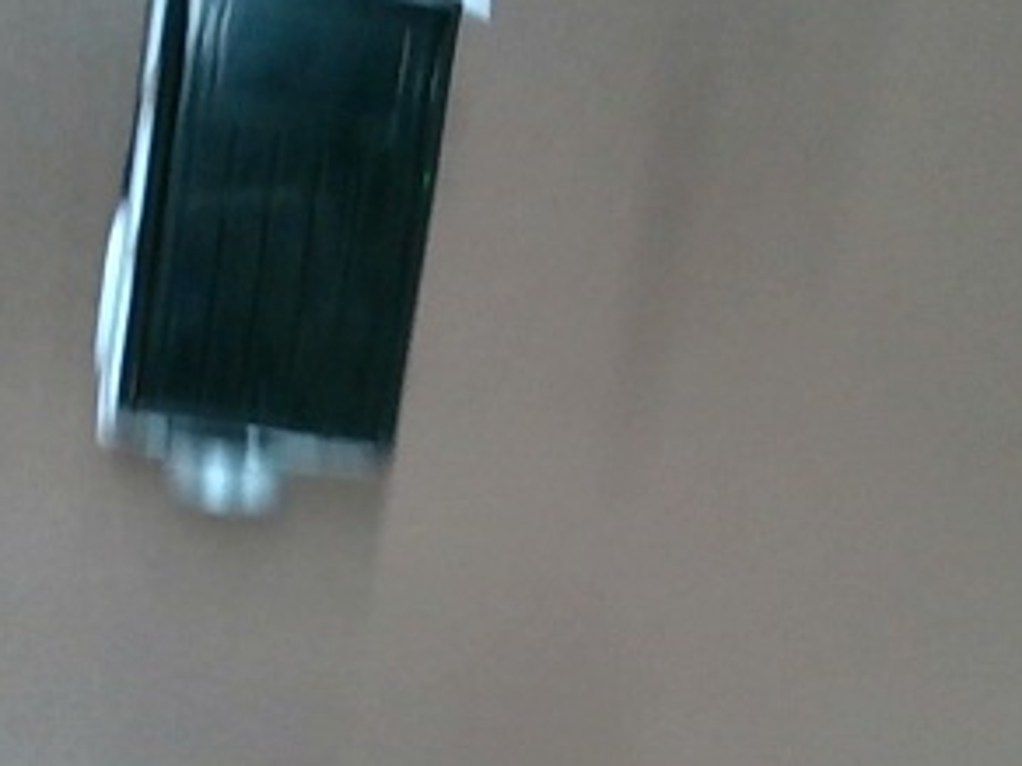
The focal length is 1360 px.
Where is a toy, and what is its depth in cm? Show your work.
Position in the image: (288, 204)
Edge pixels: (142, 84), (449, 106)
Size in the image = √((449 - 142)² + (106 - 84)²) = 308 px
Physical size ≈ 4.8 cm
Depth = focal length · physical size / size in the image = 1360 · 4.8 / 308 = 21.2 cm
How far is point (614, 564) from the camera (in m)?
0.265
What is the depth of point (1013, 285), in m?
0.267
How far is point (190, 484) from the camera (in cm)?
25.1
